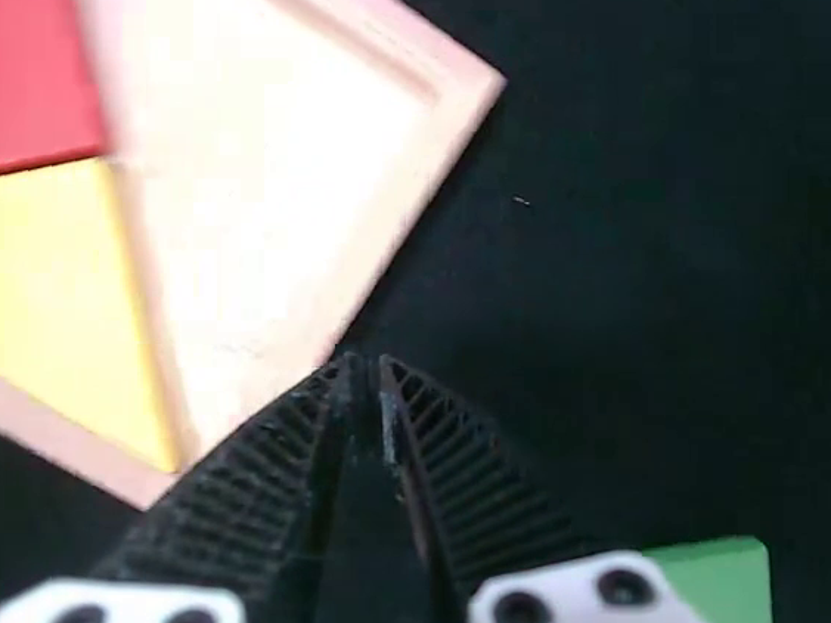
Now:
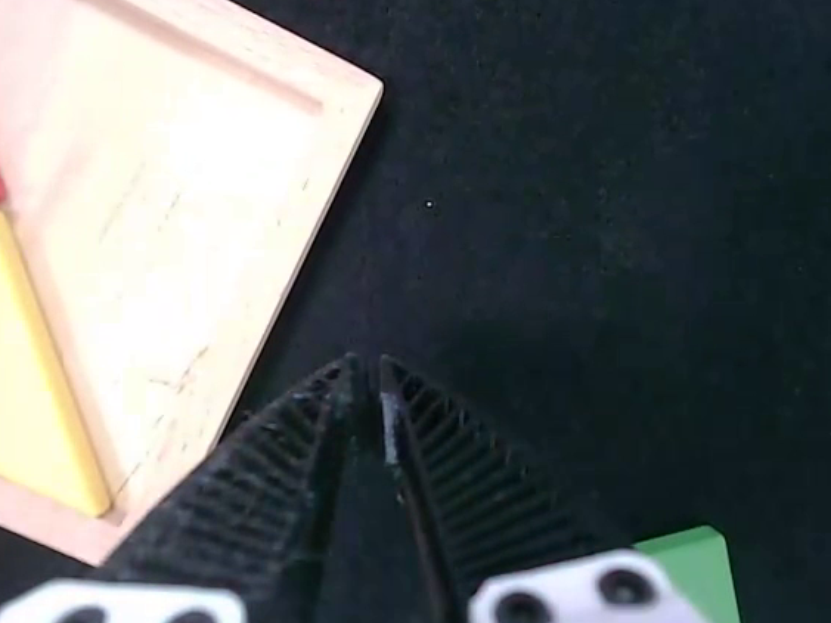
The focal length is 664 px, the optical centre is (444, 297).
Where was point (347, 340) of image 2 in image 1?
[434, 326]
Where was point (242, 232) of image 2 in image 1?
[343, 208]
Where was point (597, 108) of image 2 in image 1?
[707, 118]
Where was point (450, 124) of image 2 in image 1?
[559, 120]
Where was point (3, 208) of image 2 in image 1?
[109, 161]
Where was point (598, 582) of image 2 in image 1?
on the gripper
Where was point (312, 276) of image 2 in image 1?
[406, 259]
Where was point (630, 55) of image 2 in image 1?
[747, 68]
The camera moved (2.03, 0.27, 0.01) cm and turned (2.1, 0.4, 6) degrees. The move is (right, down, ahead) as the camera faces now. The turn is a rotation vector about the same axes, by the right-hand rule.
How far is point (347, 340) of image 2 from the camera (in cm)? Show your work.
Same point in image 1: (434, 326)
Lens distortion: small
Without the rotation = (434, 326) rotated by (-2.1, -0.4, -6) degrees = (434, 352)
Shift in x = 434 - 347 = 87 px
Pixels from centre = 434 - 444 = -10 px
Depth = (focal length * move right - pixels from centre * move ahead) / shift = (664 * 2.03 - (-10) * 0.01) / 87 = (1347.92 - (-0.1)) / 87 = 1348.02 / 87 = 15.5 cm
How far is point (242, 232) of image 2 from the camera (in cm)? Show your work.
Same point in image 1: (343, 208)
Lens distortion: small
Without the rotation = (343, 208) rotated by (-2.1, -0.4, -6) degrees = (331, 244)
Shift in x = 331 - 242 = 89 px
Pixels from centre = 331 - 444 = -113 px
Depth = (focal length * move right - pixels from centre * move ahead) / shift = (664 * 2.03 - (-113) * 0.01) / 89 = (1347.92 - (-1.13)) / 89 = 1349.05 / 89 = 15.2 cm
